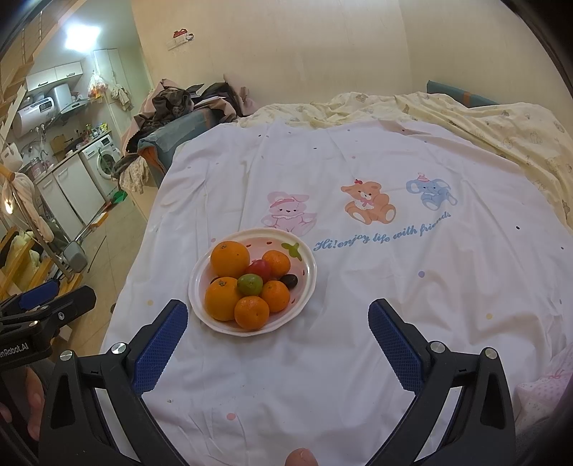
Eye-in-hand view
(1) Depth reading at the spot at (434, 107)?
Solution: About 29 inches
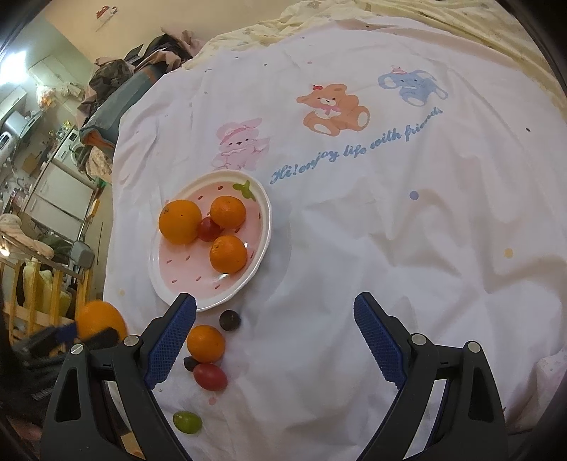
(2) Depth reading at the spot at (314, 404)?
Solution: About 5 inches
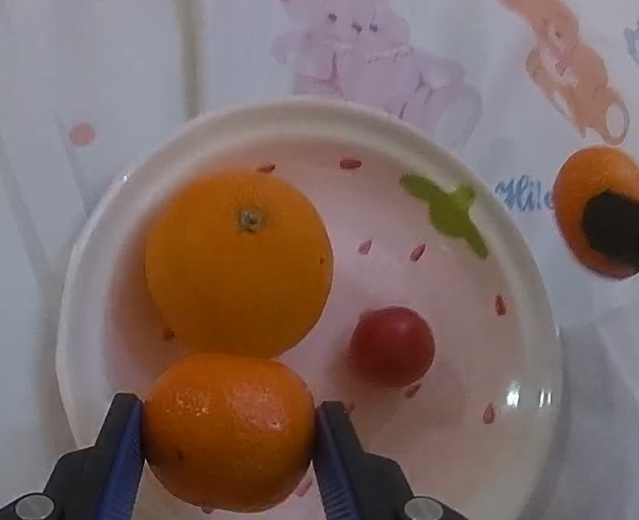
(3) Depth reading at the spot at (577, 298)?
Solution: About 9 inches
